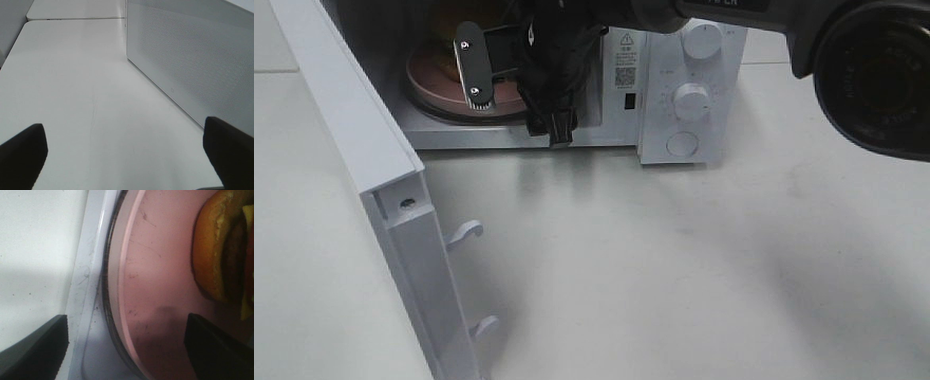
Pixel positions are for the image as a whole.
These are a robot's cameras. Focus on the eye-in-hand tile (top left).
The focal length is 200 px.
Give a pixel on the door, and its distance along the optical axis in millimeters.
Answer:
(190, 51), 330 millimeters

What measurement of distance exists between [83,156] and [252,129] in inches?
11.04

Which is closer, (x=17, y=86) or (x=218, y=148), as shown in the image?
(x=218, y=148)

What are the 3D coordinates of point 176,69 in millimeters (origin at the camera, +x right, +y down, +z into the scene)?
(97, -32, 380)

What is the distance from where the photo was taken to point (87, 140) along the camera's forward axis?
380 mm

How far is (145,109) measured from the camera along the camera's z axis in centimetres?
42.6

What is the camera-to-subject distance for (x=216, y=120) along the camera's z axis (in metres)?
0.111

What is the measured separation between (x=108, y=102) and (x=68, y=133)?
106 millimetres

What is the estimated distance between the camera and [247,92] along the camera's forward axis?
272 mm

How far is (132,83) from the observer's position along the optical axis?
477 millimetres

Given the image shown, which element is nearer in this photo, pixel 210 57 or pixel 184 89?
pixel 210 57

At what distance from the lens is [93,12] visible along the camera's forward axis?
70.9 centimetres

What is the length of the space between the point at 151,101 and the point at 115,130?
0.351 ft

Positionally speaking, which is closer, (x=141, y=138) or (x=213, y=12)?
(x=213, y=12)

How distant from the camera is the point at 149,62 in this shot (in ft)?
1.471

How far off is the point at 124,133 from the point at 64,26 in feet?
1.437

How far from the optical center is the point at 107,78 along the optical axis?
49.0 cm

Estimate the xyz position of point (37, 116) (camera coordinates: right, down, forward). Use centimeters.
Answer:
(-18.9, 6.3, 41.8)
